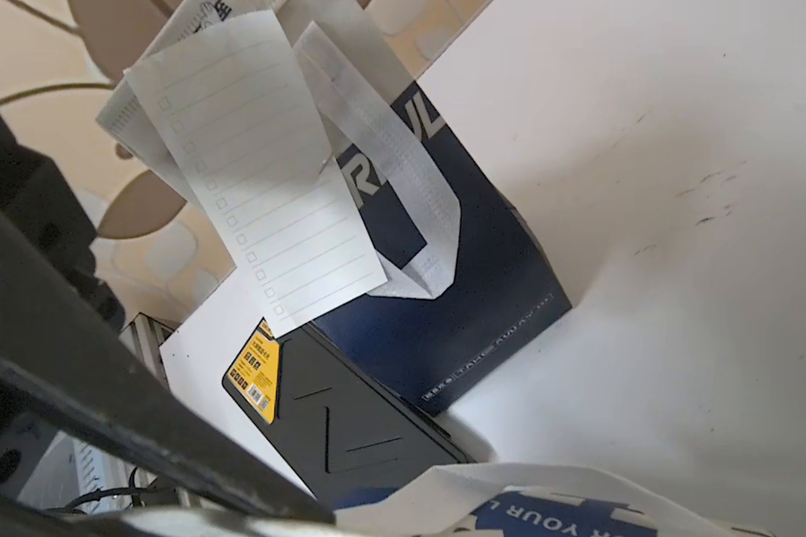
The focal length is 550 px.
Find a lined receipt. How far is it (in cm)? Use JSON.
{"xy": [220, 91], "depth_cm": 23.9}
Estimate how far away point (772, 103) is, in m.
0.349
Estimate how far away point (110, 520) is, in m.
0.098
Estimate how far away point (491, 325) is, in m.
0.345
